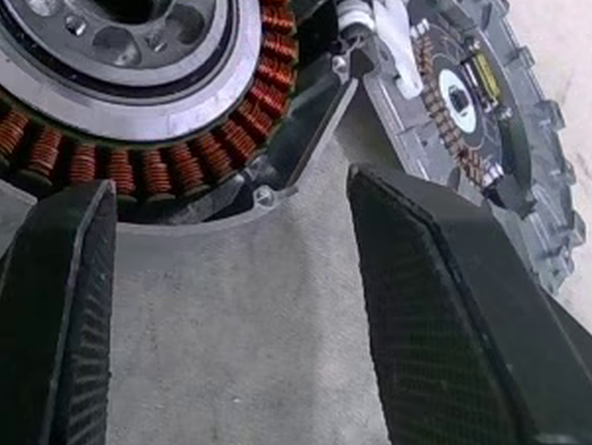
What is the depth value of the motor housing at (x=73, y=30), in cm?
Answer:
About 11.6cm
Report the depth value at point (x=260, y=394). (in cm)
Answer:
About 14.2cm
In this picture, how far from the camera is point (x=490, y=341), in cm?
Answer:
About 6.9cm
